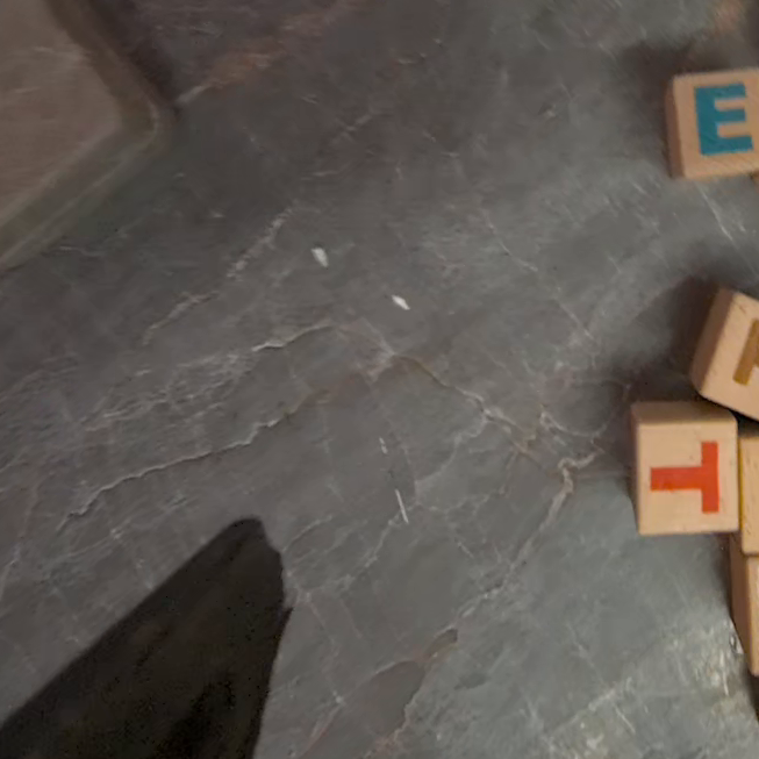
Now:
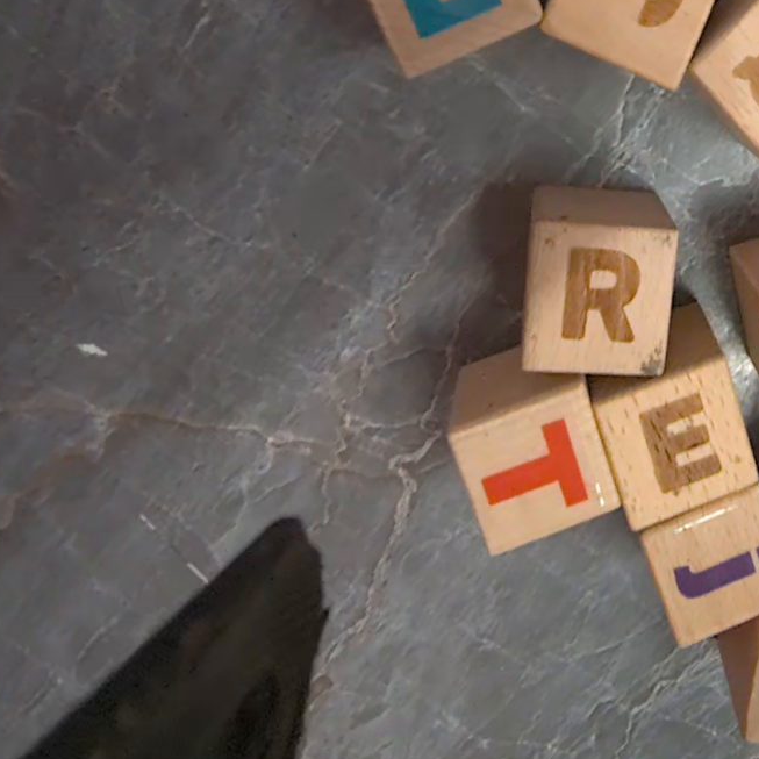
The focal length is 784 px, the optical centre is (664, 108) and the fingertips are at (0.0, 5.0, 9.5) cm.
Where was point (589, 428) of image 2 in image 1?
[732, 456]
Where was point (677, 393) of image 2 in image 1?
out of view
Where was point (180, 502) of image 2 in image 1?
[410, 438]
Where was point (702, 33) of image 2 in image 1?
out of view
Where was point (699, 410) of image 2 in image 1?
out of view
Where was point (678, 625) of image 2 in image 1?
[755, 652]
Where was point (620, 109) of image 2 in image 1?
out of view
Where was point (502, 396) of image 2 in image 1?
[676, 413]
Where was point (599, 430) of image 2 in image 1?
[738, 460]
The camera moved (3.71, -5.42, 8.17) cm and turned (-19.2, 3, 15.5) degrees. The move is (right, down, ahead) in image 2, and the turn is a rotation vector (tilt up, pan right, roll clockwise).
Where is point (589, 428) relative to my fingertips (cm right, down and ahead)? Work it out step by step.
In image 1: (732, 456)
Lens distortion: small
Corrected for the turn = (732, 456) rotated by (19.2, -3, -15.5) degrees = (736, 153)
Parallax in y = 153 - 428 = -275 px
Pixels from centre = 153 - 108 = 45 px
Depth = (focal length * move down - pixels from centre * move ahead) / parallax = (784 * (-5.42) - 45 * 8.17) / (-275) = (-4249.28 - 367.65) / (-275) = -4616.93 / (-275) = 16.8 cm
Right of the camera ~ -1.6 cm
Down from the camera ~ 6.4 cm
From the fingertips = (right, down, depth) - fingertips = (-1.6, 6.4, 16.8) - (0.0, 5.0, 9.5) = (-1.6, 1.4, 7.3) cm
Between the fingers? no
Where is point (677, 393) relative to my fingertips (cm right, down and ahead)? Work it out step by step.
In image 1: out of view, so can't triangulate
Depth by eye ~ 16.6 cm
Right of the camera ~ 0.3 cm
Down from the camera ~ 5.6 cm
From the fingertips = (right, down, depth) - fingertips = (0.3, 5.6, 16.6) - (0.0, 5.0, 9.5) = (0.3, 0.6, 7.1) cm
Between the fingers? no
